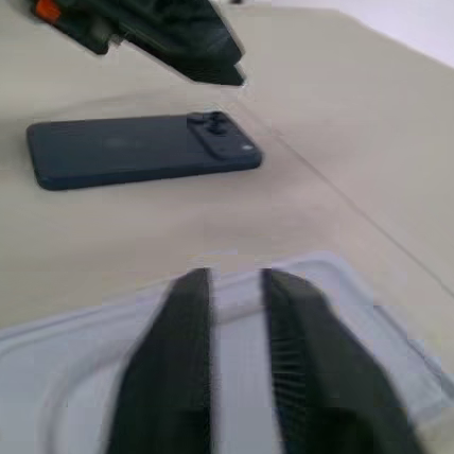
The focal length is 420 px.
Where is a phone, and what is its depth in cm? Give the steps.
Location: (195, 140)
Edge pixels: (31, 157), (253, 143)
Size in the image = sqrt((253 - 31)**2 + (157 - 143)**2) = 222 px
Actual size ~ 15.7 cm
Depth = focal length * actual size / size in the image = 420 * 15.7 / 222 = 29.7 cm
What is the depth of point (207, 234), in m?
0.246
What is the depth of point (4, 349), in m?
0.161
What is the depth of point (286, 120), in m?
0.378
